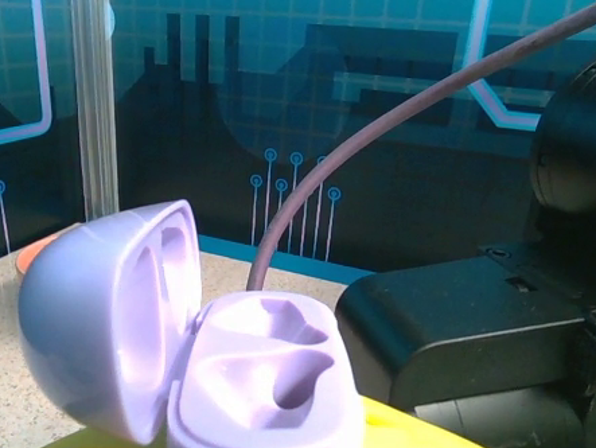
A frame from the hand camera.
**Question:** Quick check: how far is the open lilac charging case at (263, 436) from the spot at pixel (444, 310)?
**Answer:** I get 3.4 inches.

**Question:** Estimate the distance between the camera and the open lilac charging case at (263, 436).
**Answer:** About 2.1 inches from the camera.

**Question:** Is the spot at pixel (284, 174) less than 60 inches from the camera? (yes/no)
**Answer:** yes

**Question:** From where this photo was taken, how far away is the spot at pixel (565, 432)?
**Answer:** Depth: 5.3 inches.

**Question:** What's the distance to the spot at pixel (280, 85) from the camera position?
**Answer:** I'd say 26.4 inches.

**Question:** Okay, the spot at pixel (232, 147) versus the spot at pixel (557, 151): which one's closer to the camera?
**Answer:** The spot at pixel (557, 151) is nearer.

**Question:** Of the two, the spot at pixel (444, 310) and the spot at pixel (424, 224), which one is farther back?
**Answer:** Looks like the spot at pixel (424, 224).

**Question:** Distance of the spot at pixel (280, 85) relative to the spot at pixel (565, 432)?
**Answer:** Around 23.3 inches.

